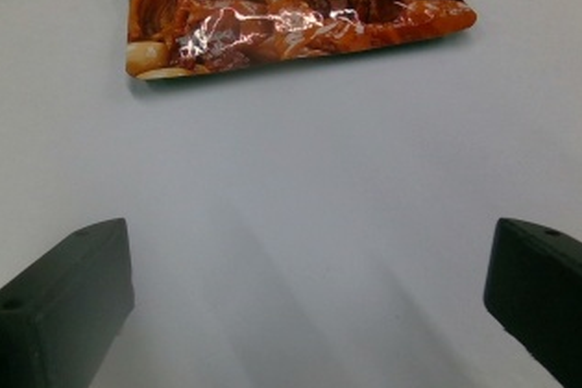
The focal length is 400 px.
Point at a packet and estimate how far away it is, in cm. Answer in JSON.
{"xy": [202, 30], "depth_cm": 18.1}
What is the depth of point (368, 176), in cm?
15.2
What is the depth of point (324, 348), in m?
0.124
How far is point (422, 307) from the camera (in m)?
0.128
